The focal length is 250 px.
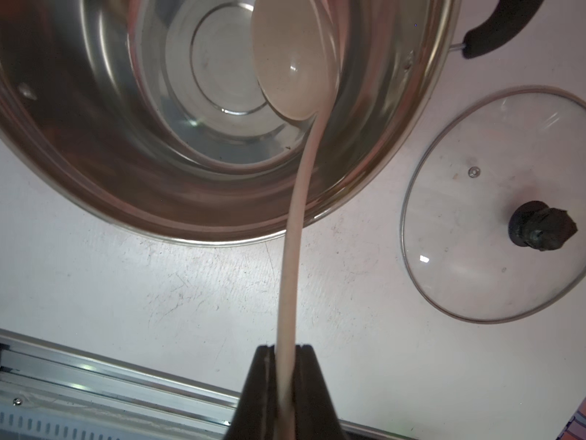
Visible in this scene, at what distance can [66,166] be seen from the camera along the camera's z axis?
0.478 ft

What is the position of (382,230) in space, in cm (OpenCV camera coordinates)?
(10.1, 1.1, 27.9)

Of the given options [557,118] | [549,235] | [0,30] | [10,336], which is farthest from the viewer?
[10,336]

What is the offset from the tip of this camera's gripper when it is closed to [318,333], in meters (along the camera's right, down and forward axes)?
(0.031, 0.081, 0.210)

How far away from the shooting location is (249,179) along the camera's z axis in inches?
8.87

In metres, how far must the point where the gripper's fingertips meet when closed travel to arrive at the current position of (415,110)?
0.133

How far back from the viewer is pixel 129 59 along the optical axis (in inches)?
8.76

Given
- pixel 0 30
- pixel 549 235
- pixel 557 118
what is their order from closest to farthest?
pixel 0 30 → pixel 549 235 → pixel 557 118

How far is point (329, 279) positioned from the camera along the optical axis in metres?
0.289

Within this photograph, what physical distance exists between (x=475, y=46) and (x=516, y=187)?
214mm

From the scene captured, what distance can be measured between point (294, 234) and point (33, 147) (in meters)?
0.156

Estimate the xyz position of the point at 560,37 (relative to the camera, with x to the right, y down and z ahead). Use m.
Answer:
(0.265, -0.169, 0.245)

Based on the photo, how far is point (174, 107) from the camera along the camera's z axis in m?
0.243

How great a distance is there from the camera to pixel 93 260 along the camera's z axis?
0.889ft

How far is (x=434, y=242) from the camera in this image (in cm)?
28.4

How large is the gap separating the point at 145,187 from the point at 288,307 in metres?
0.137

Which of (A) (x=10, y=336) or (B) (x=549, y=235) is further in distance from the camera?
(A) (x=10, y=336)

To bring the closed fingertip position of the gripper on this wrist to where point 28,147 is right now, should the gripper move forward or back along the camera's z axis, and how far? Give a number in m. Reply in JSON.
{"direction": "forward", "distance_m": 0.041}

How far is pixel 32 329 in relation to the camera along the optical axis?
0.937 ft

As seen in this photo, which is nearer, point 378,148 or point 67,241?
point 378,148

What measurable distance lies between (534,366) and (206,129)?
0.499m

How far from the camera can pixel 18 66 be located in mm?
145

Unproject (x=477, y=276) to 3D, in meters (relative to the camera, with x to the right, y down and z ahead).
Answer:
(0.222, 0.063, 0.297)

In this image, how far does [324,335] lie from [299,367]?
0.806 ft

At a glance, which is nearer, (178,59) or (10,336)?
(178,59)

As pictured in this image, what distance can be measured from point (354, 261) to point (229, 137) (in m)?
0.186

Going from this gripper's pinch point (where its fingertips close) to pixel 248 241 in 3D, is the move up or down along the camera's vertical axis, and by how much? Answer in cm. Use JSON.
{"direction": "up", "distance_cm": 3.9}
